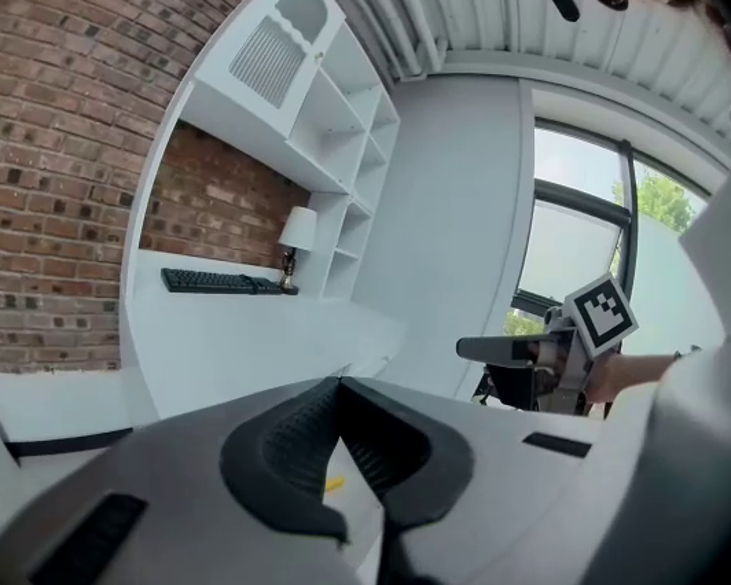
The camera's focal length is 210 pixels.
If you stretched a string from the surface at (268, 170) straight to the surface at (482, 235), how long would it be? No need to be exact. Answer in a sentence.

The surface at (482, 235) lies at a distance from the surface at (268, 170) of about 118 centimeters.

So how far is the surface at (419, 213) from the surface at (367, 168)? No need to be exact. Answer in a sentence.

Between the surface at (419, 213) and the surface at (367, 168), the distance is 42 centimeters.

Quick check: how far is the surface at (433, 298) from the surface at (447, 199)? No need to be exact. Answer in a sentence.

The 3D distance between the surface at (433, 298) and the surface at (447, 199) comes to 61 centimeters.

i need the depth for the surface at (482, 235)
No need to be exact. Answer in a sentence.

Looking through the camera, the surface at (482, 235) is about 113 centimeters away.

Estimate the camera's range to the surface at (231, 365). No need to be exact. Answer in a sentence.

In this image, the depth of the surface at (231, 365) is roughly 29 centimeters.

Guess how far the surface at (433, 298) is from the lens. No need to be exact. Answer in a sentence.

The surface at (433, 298) has a depth from the camera of 122 centimeters.

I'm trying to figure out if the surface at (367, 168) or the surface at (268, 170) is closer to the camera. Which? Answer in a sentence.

For the surface at (367, 168) versus the surface at (268, 170), closer to the camera is the surface at (268, 170).

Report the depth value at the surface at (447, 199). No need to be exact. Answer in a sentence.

In camera coordinates, the surface at (447, 199) has a depth of 118 centimeters.

